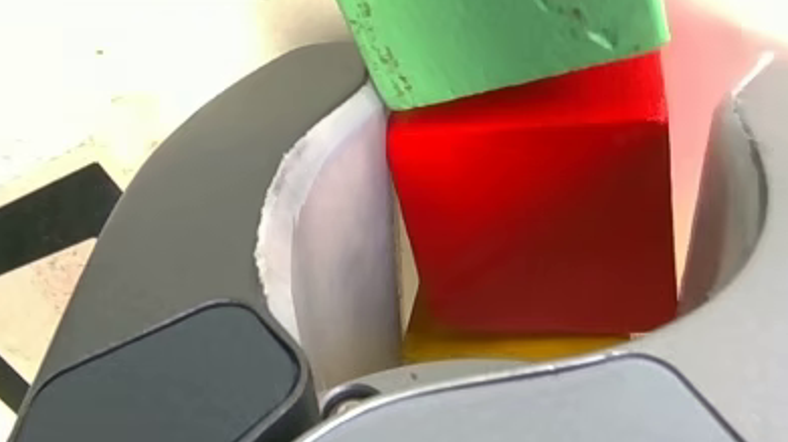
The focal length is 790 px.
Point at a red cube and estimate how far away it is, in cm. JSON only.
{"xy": [532, 188], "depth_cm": 10.9}
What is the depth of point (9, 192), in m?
0.203
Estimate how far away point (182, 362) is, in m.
0.069
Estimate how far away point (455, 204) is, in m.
0.113
